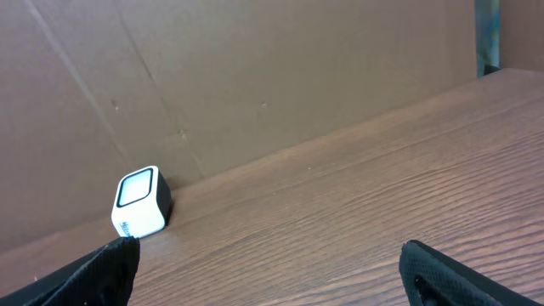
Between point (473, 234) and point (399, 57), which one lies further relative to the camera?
point (399, 57)

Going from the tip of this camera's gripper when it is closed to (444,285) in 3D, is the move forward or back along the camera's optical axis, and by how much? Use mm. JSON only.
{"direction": "back", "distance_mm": 23}

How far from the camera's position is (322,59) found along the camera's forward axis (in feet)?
1.93

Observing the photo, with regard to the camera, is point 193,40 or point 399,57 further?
point 399,57

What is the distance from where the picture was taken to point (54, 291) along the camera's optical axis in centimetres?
6.0

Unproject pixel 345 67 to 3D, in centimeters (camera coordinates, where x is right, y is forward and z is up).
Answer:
(16.6, 59.9, 18.4)

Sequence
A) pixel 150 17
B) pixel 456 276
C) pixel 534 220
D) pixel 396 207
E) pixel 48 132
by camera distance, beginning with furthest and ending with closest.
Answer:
pixel 48 132 > pixel 150 17 > pixel 396 207 > pixel 534 220 > pixel 456 276

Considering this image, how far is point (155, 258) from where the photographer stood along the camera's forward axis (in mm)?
444

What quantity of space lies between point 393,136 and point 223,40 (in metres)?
0.39

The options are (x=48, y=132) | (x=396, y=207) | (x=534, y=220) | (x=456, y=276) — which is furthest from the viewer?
(x=48, y=132)

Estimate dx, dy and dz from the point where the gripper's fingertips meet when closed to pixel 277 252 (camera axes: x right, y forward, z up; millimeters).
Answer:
(11, 271, -98)

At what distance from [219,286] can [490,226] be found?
0.32 metres

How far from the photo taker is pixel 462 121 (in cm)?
49.1

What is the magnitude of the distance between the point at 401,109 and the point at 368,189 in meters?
0.30

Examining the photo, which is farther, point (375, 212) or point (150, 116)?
point (150, 116)

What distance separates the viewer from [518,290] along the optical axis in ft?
0.75

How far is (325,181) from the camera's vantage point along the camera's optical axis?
1.557 feet

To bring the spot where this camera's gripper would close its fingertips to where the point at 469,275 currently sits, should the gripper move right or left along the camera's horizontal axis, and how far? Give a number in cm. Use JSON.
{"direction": "right", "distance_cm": 4.9}

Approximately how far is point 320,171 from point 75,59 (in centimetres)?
53.3

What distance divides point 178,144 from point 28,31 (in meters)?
0.35

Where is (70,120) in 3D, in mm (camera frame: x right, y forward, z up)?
(-430, 591, 69)

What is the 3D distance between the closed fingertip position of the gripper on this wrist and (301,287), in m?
0.24

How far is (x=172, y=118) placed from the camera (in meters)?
0.61

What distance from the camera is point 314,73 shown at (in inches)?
23.56

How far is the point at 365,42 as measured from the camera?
58.3 centimetres

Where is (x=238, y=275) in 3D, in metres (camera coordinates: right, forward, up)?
(-0.040, 0.351, -0.158)

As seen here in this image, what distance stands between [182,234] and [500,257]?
0.44m
